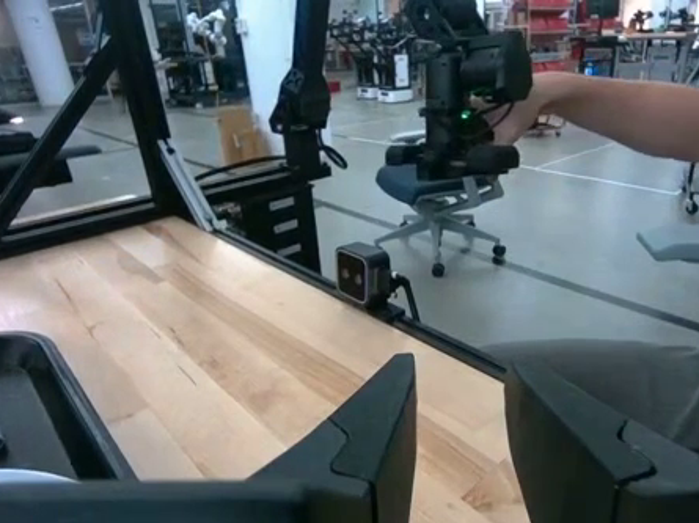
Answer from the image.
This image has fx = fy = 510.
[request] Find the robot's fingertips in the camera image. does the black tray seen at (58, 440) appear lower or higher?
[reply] Lower.
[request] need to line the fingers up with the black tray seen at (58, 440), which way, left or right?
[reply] Left.
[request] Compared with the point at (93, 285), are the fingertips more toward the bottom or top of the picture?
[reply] Bottom.
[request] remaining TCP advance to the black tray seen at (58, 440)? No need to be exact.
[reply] 17 cm.
